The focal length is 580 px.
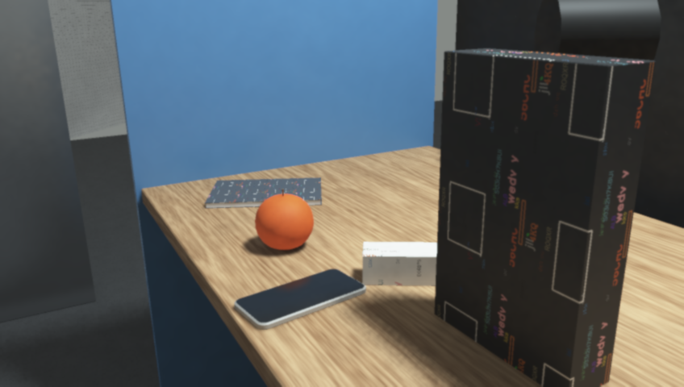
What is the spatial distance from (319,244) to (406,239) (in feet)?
0.431

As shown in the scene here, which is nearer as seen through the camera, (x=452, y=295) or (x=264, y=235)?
(x=452, y=295)

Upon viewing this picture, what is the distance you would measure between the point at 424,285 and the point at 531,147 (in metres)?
0.282

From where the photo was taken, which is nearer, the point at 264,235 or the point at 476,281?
the point at 476,281

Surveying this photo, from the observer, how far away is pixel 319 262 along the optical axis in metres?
0.795

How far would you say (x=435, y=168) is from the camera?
124.2cm

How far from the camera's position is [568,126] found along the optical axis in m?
0.458

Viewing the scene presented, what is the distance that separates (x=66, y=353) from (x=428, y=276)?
145.8 centimetres

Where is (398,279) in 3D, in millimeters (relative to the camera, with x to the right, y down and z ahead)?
(70, 106, 722)

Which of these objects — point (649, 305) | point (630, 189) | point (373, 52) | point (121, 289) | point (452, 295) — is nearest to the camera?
point (630, 189)

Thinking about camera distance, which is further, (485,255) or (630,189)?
(485,255)

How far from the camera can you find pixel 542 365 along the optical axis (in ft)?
1.723

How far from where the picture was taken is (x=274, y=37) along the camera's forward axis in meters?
1.179

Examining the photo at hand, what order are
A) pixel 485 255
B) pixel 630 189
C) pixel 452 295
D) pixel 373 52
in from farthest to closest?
pixel 373 52, pixel 452 295, pixel 485 255, pixel 630 189

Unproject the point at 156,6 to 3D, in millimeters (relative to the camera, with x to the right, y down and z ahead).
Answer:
(-337, -338, 1058)

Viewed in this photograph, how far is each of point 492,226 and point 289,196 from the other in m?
0.351

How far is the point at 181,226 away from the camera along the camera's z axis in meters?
0.931

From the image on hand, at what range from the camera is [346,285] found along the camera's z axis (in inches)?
28.00

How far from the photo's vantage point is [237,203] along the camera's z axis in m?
1.016

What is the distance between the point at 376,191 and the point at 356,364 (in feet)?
1.816

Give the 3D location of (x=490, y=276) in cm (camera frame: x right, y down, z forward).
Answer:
(14.4, 8.1, 56.4)

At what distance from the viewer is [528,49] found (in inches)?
47.94

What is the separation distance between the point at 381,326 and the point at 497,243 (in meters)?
0.165
